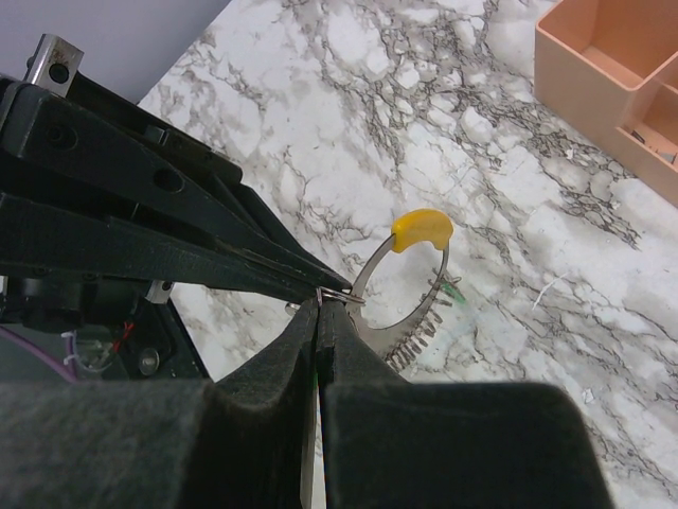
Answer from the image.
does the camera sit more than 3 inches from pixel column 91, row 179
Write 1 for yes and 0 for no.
1
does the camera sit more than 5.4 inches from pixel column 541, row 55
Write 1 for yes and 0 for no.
1
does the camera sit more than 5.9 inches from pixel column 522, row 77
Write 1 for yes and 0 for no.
1
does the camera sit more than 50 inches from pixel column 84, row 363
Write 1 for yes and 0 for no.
0
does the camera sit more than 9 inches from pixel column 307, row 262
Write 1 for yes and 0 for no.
0
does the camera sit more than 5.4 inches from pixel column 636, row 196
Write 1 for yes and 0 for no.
1
